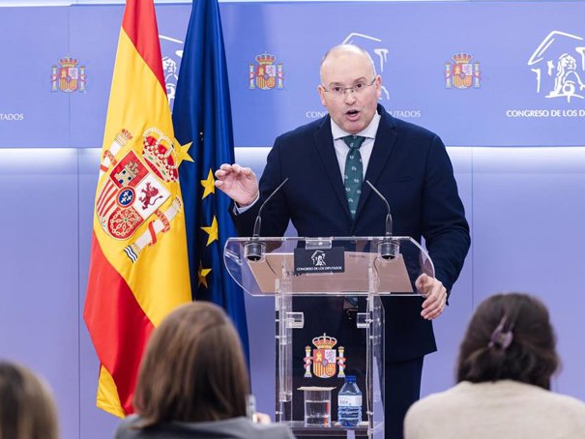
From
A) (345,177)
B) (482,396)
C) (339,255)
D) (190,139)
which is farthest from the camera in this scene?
(190,139)

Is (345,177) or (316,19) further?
(316,19)

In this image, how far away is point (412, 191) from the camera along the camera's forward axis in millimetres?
9358

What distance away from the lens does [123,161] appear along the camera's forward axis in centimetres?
1103

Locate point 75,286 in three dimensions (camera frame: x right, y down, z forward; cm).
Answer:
(-124, 38, 1225)

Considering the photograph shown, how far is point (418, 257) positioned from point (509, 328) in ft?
6.68

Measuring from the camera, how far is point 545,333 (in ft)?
18.0

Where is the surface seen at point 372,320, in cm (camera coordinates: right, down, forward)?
(28, 35, 747)

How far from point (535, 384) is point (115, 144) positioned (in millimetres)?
5845

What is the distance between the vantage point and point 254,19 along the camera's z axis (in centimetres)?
1177

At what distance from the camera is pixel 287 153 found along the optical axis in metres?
9.77

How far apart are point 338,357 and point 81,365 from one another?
5020mm

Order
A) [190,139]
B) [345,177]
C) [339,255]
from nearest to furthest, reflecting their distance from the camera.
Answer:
[339,255] → [345,177] → [190,139]

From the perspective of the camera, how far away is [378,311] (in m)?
7.56

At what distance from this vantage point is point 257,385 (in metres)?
11.9

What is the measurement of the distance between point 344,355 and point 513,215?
15.5 ft

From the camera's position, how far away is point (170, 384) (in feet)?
16.1

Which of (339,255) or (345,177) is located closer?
(339,255)

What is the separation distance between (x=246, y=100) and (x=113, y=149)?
3.21 ft

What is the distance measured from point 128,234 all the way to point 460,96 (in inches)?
78.5

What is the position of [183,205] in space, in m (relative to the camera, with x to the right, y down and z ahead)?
(-0.57, -0.07, 11.11)

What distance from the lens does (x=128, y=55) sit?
1123cm
